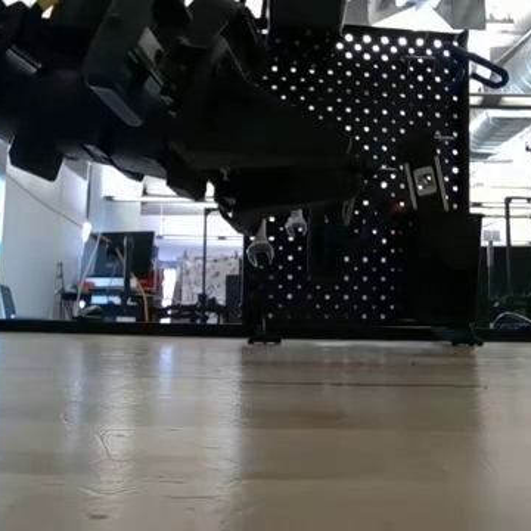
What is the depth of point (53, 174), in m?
0.326
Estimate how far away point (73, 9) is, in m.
0.286
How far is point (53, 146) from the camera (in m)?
0.303
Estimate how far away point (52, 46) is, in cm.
31.1
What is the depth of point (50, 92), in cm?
28.2
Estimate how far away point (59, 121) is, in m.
0.283
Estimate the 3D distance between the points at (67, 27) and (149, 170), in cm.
10.4
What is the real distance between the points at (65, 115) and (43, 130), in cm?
2.4
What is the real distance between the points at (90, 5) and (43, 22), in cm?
3.5
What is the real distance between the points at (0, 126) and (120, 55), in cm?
18.5
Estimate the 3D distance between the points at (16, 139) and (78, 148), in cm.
4.6
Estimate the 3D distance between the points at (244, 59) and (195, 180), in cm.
8.1
